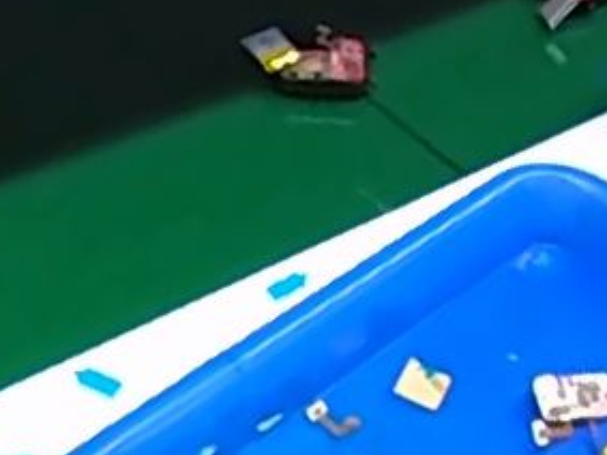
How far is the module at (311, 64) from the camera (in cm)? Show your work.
Edge pixels: (242, 47), (372, 51)
Actual size ≈ 5.8 cm
Size in pixels = √((372 − 242)² + (51 − 47)²) = 130 px
Focal length ≈ 1240 px
Distance from the camera = focal length × actual size / size in pixels = 1240 × 5.8 / 130 = 55.3 cm
